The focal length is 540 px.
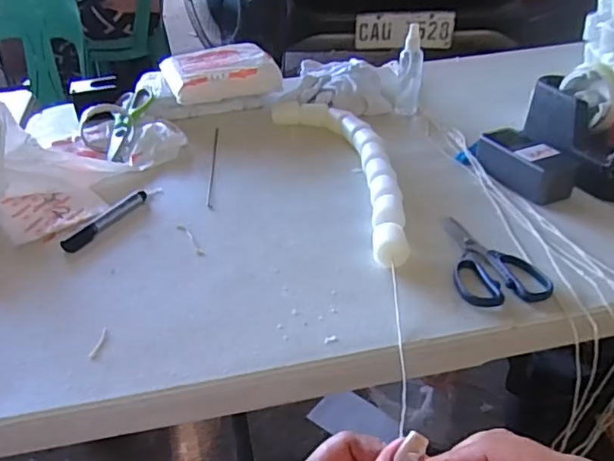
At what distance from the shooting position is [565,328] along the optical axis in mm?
523

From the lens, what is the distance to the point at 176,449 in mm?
1233

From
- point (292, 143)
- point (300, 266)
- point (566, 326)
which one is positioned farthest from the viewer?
point (292, 143)

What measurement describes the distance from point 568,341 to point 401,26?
2195 mm

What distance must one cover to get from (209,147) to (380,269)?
41.1 centimetres

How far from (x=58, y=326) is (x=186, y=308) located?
0.130 m

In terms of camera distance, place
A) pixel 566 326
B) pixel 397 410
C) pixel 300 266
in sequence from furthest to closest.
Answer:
1. pixel 397 410
2. pixel 300 266
3. pixel 566 326

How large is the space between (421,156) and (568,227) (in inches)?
9.46

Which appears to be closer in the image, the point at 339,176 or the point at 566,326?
the point at 566,326

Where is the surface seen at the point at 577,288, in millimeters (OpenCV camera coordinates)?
(273, 61, 565)

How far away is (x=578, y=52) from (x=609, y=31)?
0.057 m

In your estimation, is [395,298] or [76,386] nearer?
[76,386]

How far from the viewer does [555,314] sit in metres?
0.530

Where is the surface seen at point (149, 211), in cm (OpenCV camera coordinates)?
(-21.3, -2.5, 70.8)

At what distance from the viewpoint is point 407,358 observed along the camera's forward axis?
1.611 ft

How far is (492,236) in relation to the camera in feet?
2.115

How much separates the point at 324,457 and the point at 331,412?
108.8 cm

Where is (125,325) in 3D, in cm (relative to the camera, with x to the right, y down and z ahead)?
(-18.4, 9.7, 52.7)

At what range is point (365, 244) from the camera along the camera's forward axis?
2.066 feet

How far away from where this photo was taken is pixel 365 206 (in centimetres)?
70.9

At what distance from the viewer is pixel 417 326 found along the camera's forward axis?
1.697 ft

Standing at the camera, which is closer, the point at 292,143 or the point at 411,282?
the point at 411,282

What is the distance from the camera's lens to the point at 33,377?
0.471 m
